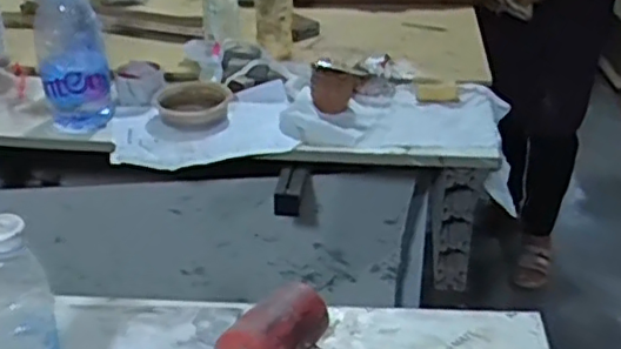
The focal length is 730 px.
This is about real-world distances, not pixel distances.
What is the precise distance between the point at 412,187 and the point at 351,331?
1.945ft

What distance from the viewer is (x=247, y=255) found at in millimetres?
1369

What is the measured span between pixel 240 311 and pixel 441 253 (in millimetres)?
505

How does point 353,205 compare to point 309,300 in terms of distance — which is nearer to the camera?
point 309,300

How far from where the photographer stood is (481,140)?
1.072 m

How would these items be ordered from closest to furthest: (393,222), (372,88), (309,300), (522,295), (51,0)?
(309,300)
(51,0)
(372,88)
(393,222)
(522,295)

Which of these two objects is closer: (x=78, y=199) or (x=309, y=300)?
(x=309, y=300)

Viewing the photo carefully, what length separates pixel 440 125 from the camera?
43.15 inches

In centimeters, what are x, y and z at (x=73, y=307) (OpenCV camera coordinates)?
(-24.4, 13.7, 75.4)

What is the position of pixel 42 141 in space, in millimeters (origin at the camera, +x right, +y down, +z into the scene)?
(-414, -51, 1125)

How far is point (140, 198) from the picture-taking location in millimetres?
1285

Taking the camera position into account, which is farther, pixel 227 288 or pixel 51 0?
pixel 227 288

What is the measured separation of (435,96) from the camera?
47.76 inches

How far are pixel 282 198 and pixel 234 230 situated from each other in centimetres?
22.7

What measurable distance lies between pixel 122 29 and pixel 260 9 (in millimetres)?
305

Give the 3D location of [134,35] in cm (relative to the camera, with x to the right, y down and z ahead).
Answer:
(-34.4, -27.2, 141.9)

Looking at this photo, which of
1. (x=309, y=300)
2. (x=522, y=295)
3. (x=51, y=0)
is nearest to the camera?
(x=309, y=300)

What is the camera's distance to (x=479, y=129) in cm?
109.3

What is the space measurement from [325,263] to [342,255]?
40 millimetres

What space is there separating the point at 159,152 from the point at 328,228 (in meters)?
0.402

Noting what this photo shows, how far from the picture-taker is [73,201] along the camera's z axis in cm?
127.6

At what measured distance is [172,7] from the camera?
171.9cm

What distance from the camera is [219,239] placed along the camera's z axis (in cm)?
134.2
